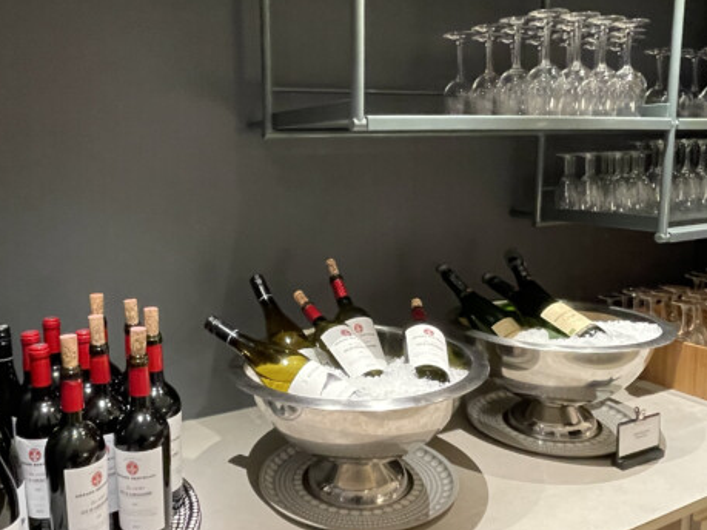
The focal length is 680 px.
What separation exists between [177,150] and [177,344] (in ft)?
1.32

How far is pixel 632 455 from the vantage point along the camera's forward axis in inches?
52.1

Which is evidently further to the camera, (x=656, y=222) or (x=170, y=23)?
(x=656, y=222)

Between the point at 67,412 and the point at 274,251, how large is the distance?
2.16 ft

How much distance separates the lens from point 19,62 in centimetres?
116

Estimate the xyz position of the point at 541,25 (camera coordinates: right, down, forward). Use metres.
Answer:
(0.36, -0.47, 1.36)

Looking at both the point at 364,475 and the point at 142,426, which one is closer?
the point at 142,426

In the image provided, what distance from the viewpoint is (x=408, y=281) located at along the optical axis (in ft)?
5.63

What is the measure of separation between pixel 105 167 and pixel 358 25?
567 millimetres

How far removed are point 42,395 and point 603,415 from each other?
1092 millimetres

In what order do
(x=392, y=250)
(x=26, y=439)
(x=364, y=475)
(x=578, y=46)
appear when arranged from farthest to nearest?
1. (x=392, y=250)
2. (x=578, y=46)
3. (x=364, y=475)
4. (x=26, y=439)

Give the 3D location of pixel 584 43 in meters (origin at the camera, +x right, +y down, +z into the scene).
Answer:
(0.48, -0.47, 1.48)

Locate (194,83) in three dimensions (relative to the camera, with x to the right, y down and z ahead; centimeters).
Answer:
(-33, -37, 135)

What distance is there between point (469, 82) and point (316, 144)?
0.36 m

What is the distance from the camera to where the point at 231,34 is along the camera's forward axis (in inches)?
54.0

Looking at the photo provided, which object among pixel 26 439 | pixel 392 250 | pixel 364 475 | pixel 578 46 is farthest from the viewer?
pixel 392 250

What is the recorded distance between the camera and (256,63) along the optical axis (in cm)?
141

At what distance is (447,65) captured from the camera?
1703 millimetres

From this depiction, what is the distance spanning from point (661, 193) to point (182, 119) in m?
1.03

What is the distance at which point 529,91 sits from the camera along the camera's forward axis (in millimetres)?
1353

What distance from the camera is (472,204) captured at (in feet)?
5.85

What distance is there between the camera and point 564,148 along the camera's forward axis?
185 centimetres
